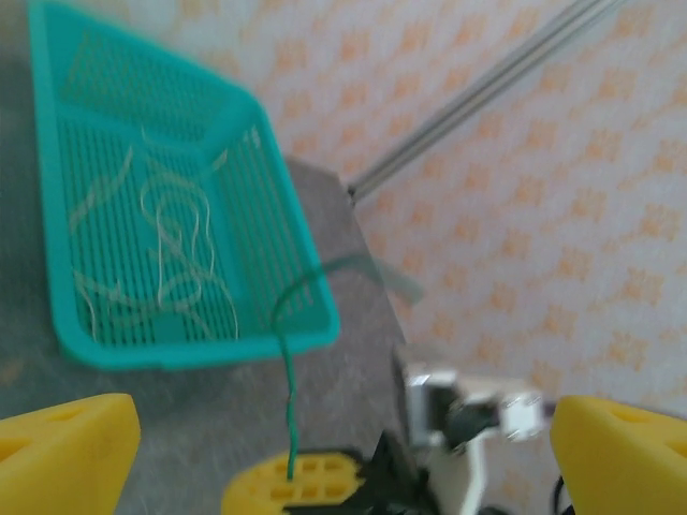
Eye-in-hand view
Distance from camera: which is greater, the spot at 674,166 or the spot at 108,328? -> The spot at 674,166
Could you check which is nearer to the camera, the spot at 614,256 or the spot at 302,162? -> The spot at 614,256
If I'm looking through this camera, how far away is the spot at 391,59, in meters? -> 0.634 m
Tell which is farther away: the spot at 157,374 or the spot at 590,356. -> The spot at 590,356
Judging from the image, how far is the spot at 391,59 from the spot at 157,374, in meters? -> 0.537 m
